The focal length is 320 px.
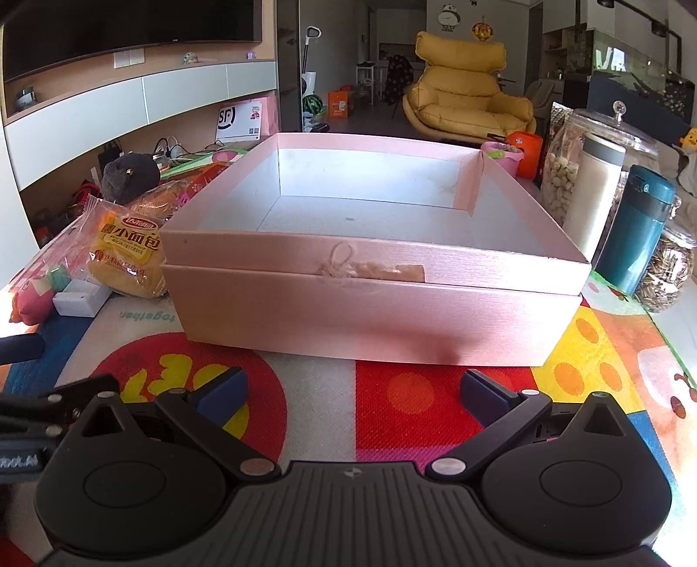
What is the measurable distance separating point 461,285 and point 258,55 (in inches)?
85.53

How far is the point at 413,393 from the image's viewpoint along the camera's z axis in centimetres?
15.0

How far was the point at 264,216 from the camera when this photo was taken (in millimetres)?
266

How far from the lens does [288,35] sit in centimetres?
169.3

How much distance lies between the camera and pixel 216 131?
67.60 inches

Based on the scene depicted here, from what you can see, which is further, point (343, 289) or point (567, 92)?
point (567, 92)

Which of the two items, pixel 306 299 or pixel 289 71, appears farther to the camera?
pixel 289 71

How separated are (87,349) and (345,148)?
27.1 centimetres

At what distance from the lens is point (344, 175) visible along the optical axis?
299 mm

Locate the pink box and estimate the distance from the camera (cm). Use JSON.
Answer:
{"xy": [375, 301], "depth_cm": 13.6}

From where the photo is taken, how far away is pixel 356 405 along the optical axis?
145 mm

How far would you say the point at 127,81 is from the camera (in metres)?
0.725

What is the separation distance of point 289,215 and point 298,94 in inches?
91.20

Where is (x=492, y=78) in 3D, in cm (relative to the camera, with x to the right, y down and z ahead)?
(97.2, -149.5, 173.3)

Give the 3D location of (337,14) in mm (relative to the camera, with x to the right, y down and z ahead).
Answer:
(-190, -3598, 3021)

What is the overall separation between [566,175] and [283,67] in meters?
2.011

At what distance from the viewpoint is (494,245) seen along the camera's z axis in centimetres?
22.8

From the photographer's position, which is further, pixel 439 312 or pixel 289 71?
pixel 289 71
